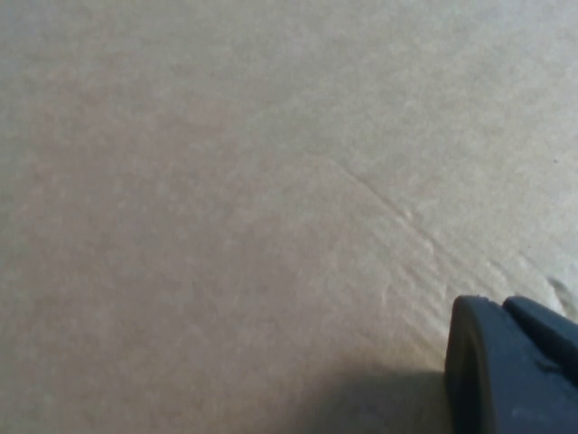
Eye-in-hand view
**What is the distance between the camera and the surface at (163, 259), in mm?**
Measured from the camera, the surface at (163, 259) is 142 mm away.

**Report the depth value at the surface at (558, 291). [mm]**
Seen from the camera, the surface at (558, 291) lies at a depth of 150 mm.

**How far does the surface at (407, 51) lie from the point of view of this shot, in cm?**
The surface at (407, 51) has a depth from the camera of 20.2 cm.

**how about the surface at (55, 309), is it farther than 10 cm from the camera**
Yes

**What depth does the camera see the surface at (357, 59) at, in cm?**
The camera sees the surface at (357, 59) at a depth of 19.6 cm.

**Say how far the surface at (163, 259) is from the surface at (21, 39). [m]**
In the real scene, the surface at (163, 259) and the surface at (21, 39) are separated by 0.099 m, point to point.

